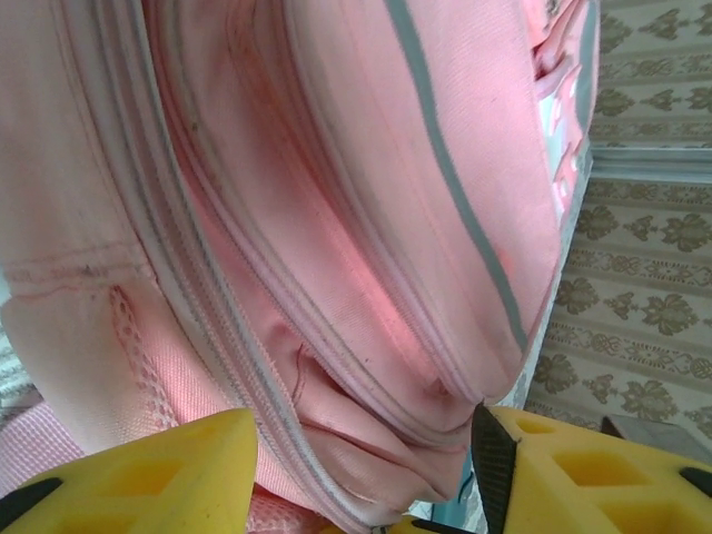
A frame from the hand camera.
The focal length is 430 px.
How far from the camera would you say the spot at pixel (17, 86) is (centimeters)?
10 cm.
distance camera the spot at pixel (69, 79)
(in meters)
0.10 m.
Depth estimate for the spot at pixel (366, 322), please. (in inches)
6 in.
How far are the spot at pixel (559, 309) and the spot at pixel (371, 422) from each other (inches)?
27 in.
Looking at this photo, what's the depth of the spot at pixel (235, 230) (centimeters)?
12 cm.
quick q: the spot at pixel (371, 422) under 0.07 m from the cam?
No.
